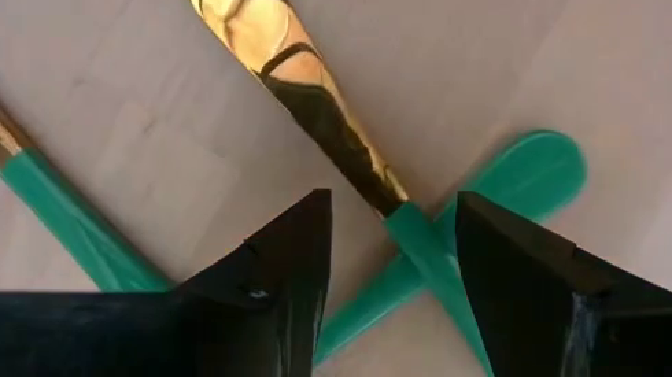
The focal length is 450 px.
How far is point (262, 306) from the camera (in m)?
0.055
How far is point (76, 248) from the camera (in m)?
0.109
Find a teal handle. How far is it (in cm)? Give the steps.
Pixel: (104, 254)
Edge pixels: (66, 247), (99, 214)
Apparent size = √((99 − 66)² + (247 − 214)²) = 47 px
True size ≈ 1.1 cm
Depth = focal length × true size ÷ apparent size = 450 × 1.1 ÷ 47 = 10.5 cm
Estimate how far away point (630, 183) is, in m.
0.120
